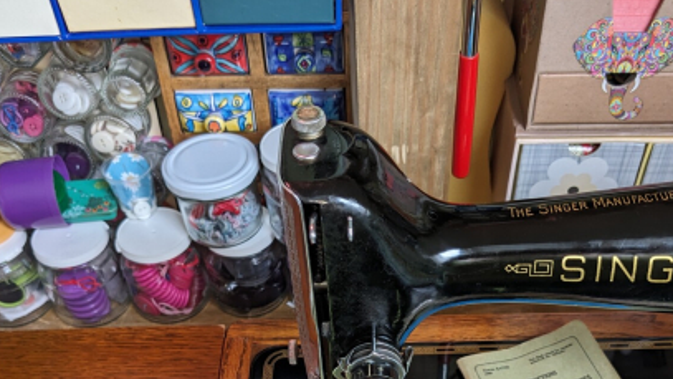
[INFO] length estimate for the plastic storage jar at pixel (272, 177): 8.0 centimeters
[INFO] the jar lid at pixel (210, 167) max extent: 6.9 centimeters
[INFO] distance from camera to the jar lid at pixel (210, 167): 85.5 centimeters
[INFO] the cardboard box at pixel (635, 154) depth (from camera): 82.5 centimeters
[INFO] depth reading for the plastic storage jar at pixel (272, 177): 87.7 centimeters
